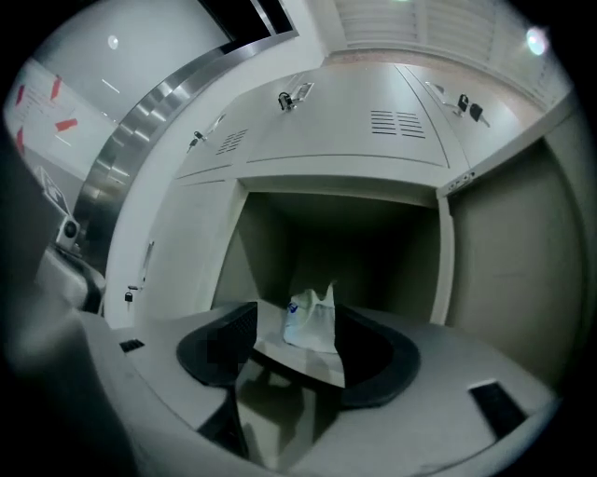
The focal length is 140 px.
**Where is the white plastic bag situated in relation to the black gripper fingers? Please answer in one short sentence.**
The white plastic bag is between the two black gripper fingers.

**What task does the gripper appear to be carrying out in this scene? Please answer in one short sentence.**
The gripper appears to be placing an item into, or retrieving it from, an open locker compartment.

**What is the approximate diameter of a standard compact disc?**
A standard compact disc is approximately 12 centimetres in diameter.

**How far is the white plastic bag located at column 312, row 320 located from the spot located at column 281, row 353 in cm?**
6.4 cm

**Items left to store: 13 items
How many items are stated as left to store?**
13 items

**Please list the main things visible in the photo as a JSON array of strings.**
["white plastic bag", "black gripper fingers", "open locker compartment", "locker doors", "keys", "ceiling light"]

